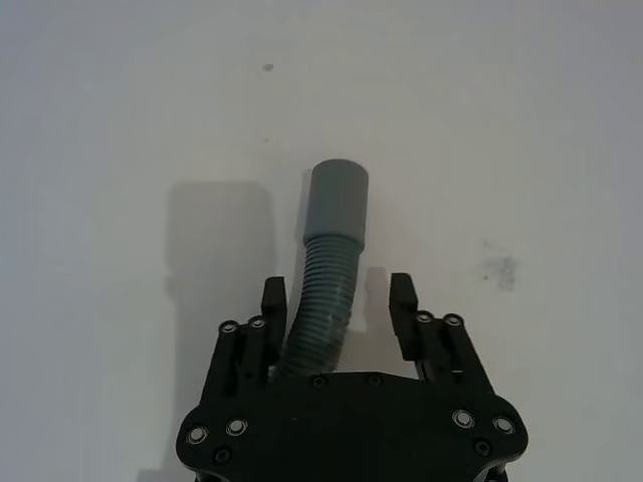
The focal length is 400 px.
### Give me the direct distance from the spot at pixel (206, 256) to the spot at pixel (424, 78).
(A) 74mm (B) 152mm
B

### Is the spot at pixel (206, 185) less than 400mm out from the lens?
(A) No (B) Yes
B

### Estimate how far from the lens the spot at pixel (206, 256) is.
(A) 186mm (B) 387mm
A

